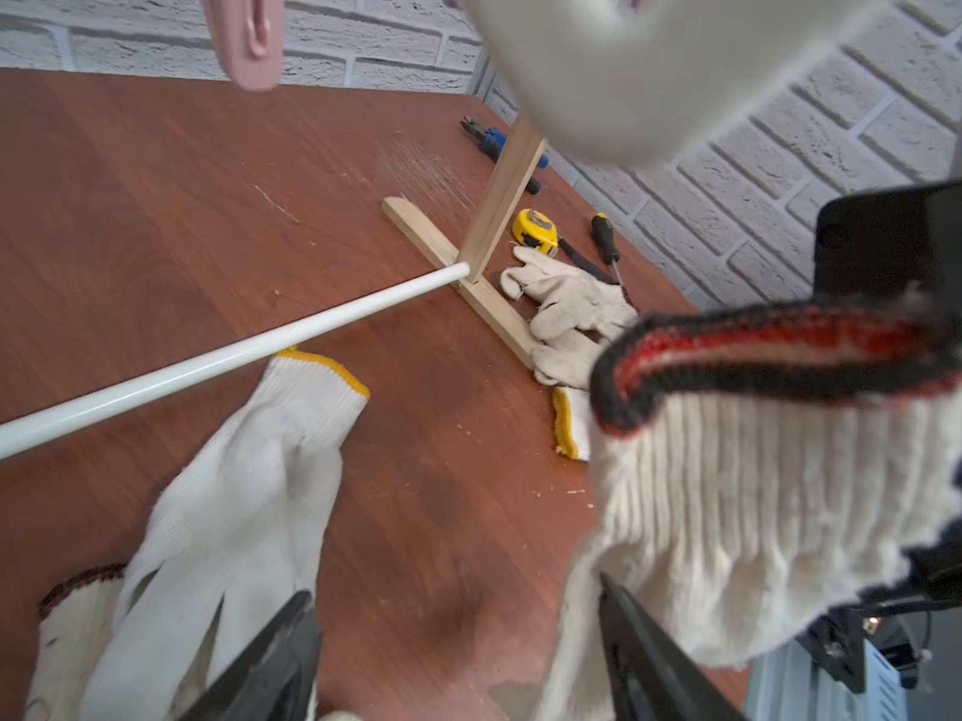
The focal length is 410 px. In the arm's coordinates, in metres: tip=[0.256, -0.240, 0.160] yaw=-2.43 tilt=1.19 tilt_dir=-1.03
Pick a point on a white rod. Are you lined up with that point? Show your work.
White rod: pixel (174, 375)
Spot straight below the gripper: (348, 667)
Error right in the image ≈ -0.122 m
Error up in the image ≈ 0.119 m
Image right, in the arm's axes = (cos(yaw), sin(yaw)) = (cos(-2.43), sin(-2.43)) = (-0.757, -0.653)
Image up, in the arm's axes = (-sin(yaw), cos(yaw)) = (0.653, -0.757)
Move = error right × image right + error up × image up = -0.122 × (-0.757, -0.653) + 0.119 × (0.653, -0.757) = (0.170, -0.010) m
Goal = tip + move = (0.256, -0.240) + (0.170, -0.010) = (0.426, -0.250) m
Distance to move = √(0.170² + (-0.010)²) = 0.170 m
Lined up (within 0.02 m)? 0.170 ≥ 0.02, so no
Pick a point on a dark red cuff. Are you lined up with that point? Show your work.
Dark red cuff: pixel (79, 580)
Spot straight below the gripper: (348, 667)
Error right in the image ≈ -0.119 m
Error up in the image ≈ 0.023 m
Image right, in the arm's axes = (cos(yaw), sin(yaw)) = (cos(-2.43), sin(-2.43)) = (-0.757, -0.653)
Image up, in the arm's axes = (-sin(yaw), cos(yaw)) = (0.653, -0.757)
Move = error right × image right + error up × image up = -0.119 × (-0.757, -0.653) + 0.023 × (0.653, -0.757) = (0.105, 0.060) m
Goal = tip + move = (0.256, -0.240) + (0.105, 0.060) = (0.361, -0.180) m
Distance to move = √(0.105² + 0.060²) = 0.121 m
Lined up (within 0.02 m)? 0.121 ≥ 0.02, so no
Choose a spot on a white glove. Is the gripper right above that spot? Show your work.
White glove: pixel (245, 498)
Spot straight below the gripper: (348, 667)
Error right in the image ≈ -0.067 m
Error up in the image ≈ 0.060 m
Image right, in the arm's axes = (cos(yaw), sin(yaw)) = (cos(-2.43), sin(-2.43)) = (-0.757, -0.653)
Image up, in the arm's axes = (-sin(yaw), cos(yaw)) = (0.653, -0.757)
Move = error right × image right + error up × image up = -0.067 × (-0.757, -0.653) + 0.060 × (0.653, -0.757) = (0.090, -0.002) m
Goal = tip + move = (0.256, -0.240) + (0.090, -0.002) = (0.346, -0.242) m
Distance to move = √(0.090² + (-0.002)²) = 0.090 m
Lined up (within 0.02 m)? 0.090 ≥ 0.02, so no
